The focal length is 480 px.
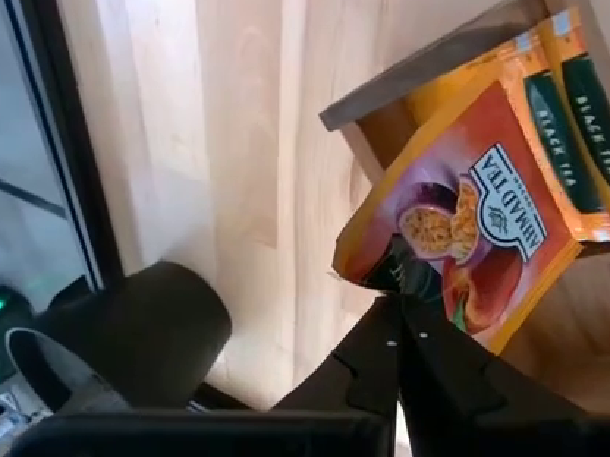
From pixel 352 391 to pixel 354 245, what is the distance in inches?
1.81

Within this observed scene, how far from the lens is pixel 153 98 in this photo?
0.272 m

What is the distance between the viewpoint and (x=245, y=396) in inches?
15.91

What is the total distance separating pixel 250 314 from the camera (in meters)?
0.334

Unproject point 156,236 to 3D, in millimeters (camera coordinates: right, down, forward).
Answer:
(-102, 6, 342)

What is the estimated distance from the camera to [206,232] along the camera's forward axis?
311 millimetres

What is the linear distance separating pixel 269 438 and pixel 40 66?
1.015 ft

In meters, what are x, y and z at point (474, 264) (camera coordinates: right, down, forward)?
(0.042, 0.009, 0.114)

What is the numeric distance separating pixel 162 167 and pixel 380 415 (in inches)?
10.57

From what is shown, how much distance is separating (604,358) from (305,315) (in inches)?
6.70

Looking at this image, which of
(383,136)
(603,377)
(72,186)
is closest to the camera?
(383,136)

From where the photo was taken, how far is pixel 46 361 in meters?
0.333

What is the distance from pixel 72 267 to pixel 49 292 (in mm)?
443

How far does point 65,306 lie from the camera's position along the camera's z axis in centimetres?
29.9

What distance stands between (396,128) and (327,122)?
0.031 m

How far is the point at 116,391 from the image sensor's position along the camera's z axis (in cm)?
26.4

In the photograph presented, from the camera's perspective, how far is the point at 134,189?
326 millimetres

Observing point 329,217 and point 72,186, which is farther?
point 72,186

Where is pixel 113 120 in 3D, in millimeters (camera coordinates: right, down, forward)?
(-114, -65, 300)

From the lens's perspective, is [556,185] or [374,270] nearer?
[374,270]

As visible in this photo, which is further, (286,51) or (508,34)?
(286,51)

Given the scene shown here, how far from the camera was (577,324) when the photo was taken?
197mm

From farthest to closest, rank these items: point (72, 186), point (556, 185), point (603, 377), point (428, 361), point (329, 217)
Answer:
point (72, 186) > point (329, 217) > point (603, 377) > point (556, 185) > point (428, 361)
